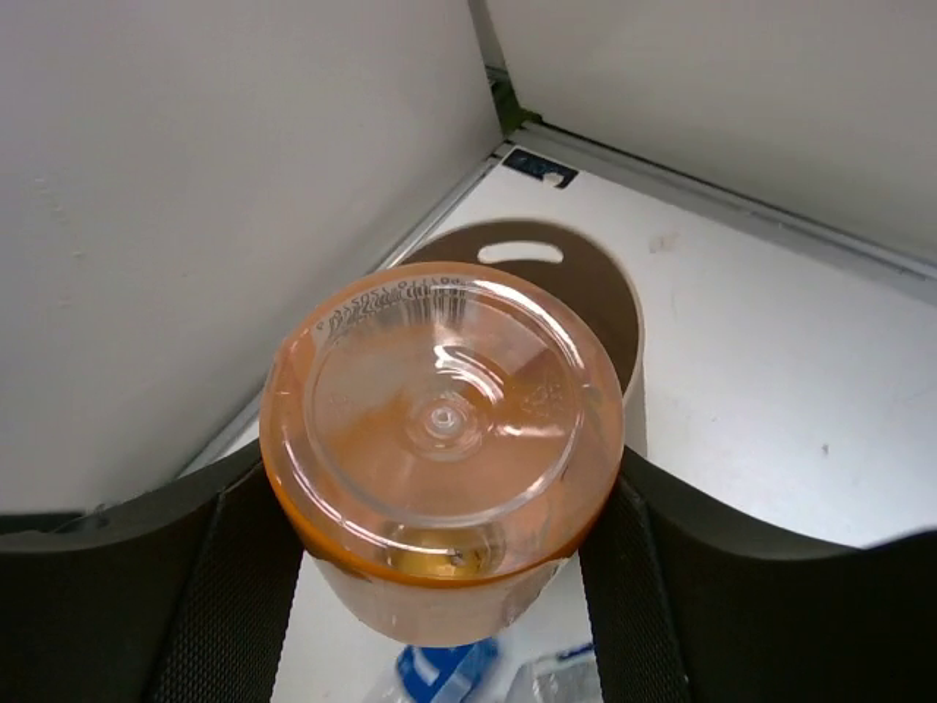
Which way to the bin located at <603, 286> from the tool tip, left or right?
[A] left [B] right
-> B
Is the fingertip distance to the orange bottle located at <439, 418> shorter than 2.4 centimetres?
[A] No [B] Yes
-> A
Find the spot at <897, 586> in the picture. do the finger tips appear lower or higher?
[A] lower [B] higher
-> B
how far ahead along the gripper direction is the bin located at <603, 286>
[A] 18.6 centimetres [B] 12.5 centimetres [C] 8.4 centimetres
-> A
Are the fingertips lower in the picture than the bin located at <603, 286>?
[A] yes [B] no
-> A
